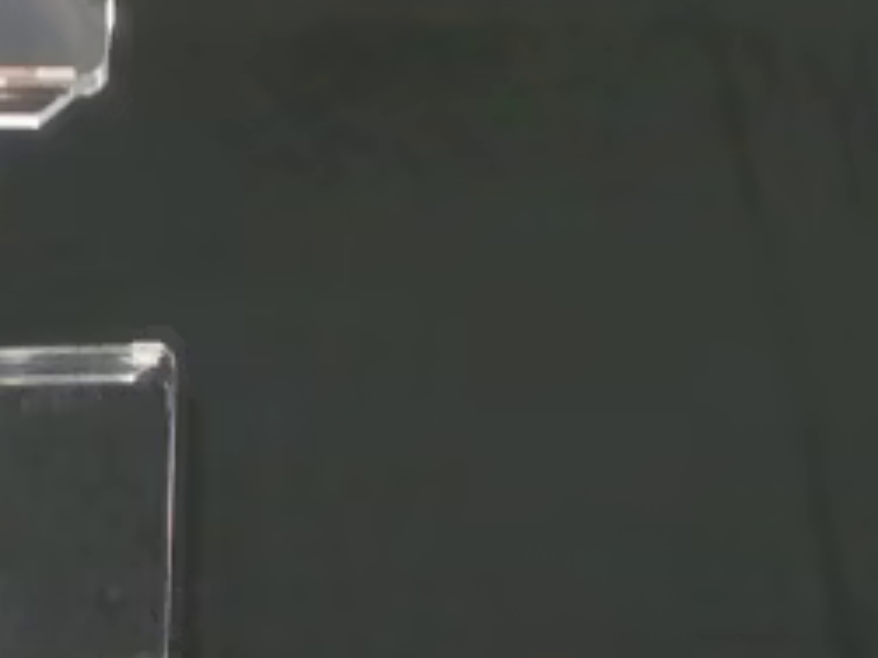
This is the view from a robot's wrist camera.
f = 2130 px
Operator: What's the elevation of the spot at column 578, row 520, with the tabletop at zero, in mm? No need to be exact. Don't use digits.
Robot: Zero millimetres.
